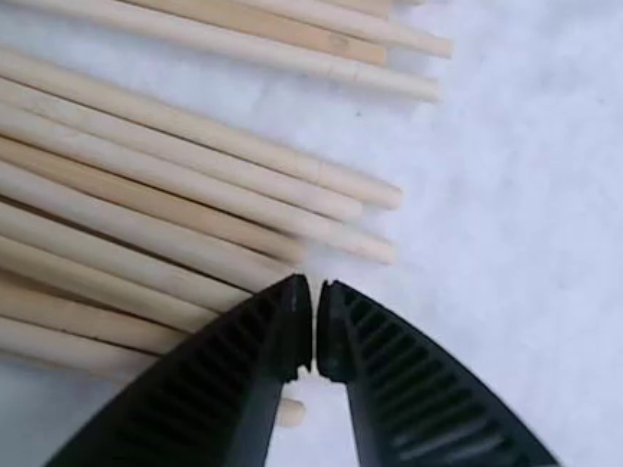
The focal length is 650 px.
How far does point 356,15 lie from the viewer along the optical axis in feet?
0.530

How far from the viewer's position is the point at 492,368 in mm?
171

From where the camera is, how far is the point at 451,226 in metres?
0.171

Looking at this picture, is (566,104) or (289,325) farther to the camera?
(566,104)

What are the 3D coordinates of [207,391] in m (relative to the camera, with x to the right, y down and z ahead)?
(-0.017, 0.026, 0.107)

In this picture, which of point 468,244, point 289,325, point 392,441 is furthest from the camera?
point 468,244

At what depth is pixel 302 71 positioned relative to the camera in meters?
0.160

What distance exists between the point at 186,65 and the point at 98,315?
0.205 feet

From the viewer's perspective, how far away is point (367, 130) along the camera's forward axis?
0.168 metres

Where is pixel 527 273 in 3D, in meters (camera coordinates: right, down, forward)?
(0.059, 0.011, 0.175)

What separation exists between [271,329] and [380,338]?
0.068 feet

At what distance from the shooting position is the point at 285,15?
6.30 inches

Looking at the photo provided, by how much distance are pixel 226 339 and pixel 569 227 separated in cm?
10.7

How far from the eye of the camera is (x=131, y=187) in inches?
5.94

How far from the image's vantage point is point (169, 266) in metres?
0.149

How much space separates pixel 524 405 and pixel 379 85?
0.093 metres

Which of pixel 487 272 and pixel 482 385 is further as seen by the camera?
pixel 487 272

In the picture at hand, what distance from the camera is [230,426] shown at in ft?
0.322

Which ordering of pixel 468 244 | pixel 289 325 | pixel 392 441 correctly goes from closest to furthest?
1. pixel 392 441
2. pixel 289 325
3. pixel 468 244

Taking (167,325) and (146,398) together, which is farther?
(167,325)

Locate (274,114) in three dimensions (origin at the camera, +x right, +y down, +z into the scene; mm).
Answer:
(-9, -30, 164)

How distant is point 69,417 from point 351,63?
0.105 meters

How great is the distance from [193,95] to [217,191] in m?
0.026
